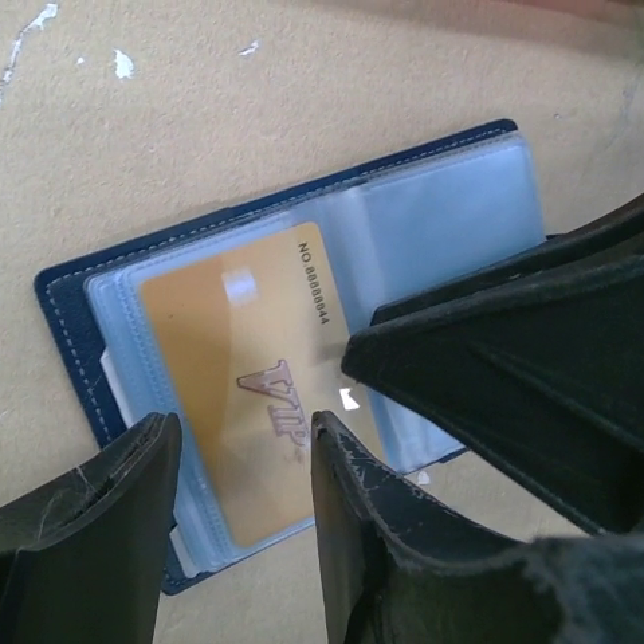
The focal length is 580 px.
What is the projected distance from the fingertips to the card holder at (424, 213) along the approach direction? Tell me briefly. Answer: Around 2.4 inches to go.
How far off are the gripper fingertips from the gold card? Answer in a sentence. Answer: The gold card is 1.3 inches away.
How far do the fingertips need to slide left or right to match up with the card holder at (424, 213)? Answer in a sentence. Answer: I'd say 2.1 inches to the right.
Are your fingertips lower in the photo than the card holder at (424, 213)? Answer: Yes.
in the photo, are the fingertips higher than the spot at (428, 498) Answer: Yes.
